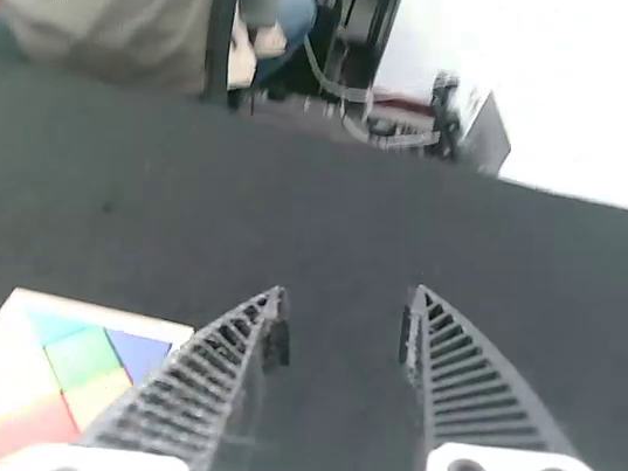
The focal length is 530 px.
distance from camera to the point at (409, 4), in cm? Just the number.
160.0
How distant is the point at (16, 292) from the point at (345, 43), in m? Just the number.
1.512
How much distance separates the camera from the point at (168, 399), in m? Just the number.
0.091
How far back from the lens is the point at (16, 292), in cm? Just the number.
36.0
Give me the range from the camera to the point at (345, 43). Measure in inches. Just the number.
66.5
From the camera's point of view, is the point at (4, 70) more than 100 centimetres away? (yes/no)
no
